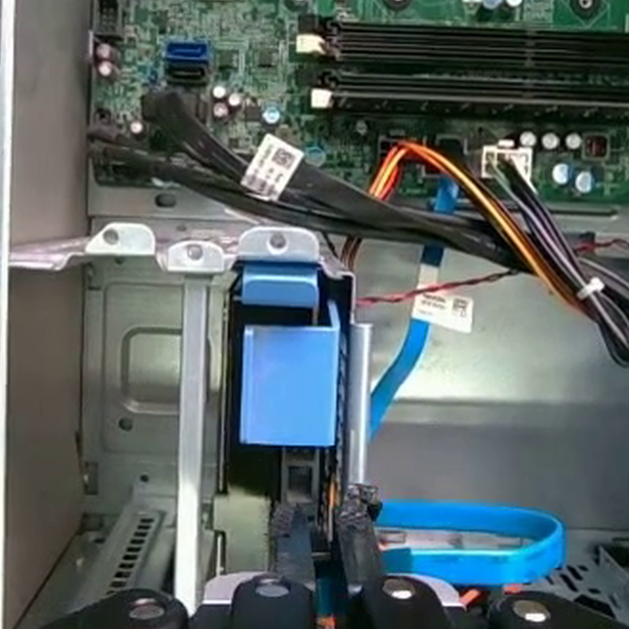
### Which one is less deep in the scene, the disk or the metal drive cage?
disk

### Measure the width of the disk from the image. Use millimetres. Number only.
21

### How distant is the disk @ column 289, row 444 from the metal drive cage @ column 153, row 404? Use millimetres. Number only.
165

